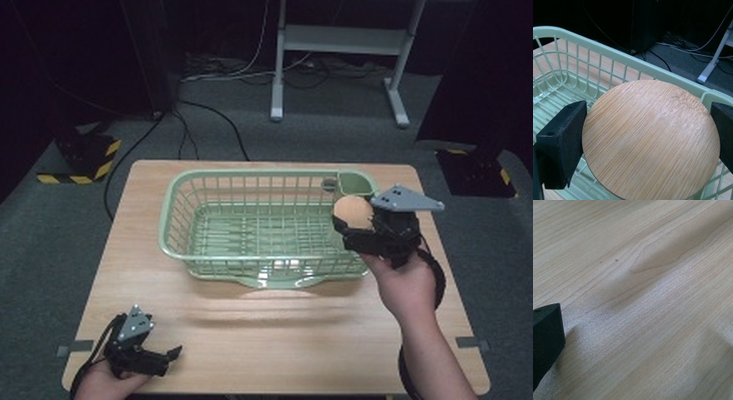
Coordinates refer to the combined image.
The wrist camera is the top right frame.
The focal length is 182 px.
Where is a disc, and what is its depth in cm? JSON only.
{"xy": [651, 137], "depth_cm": 7.9}
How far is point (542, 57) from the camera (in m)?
0.540
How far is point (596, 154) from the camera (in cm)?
7.6
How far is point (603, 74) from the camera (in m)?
0.517
